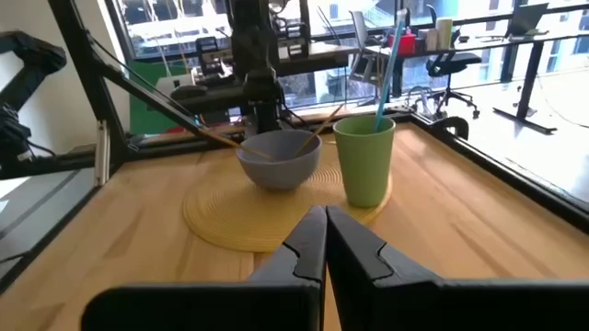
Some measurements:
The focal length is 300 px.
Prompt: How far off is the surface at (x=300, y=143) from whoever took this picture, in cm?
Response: Close to 56.2 cm.

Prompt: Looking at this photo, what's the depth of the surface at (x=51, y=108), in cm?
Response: The camera is 304.8 cm from the surface at (x=51, y=108).

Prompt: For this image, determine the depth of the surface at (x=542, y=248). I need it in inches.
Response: It's 13.7 in away.

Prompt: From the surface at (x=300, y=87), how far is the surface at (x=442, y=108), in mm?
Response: About 1648 mm, straight-line.

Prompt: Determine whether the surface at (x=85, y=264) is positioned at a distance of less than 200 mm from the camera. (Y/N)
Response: N

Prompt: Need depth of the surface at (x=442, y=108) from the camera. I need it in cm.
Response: About 338.8 cm from the camera.

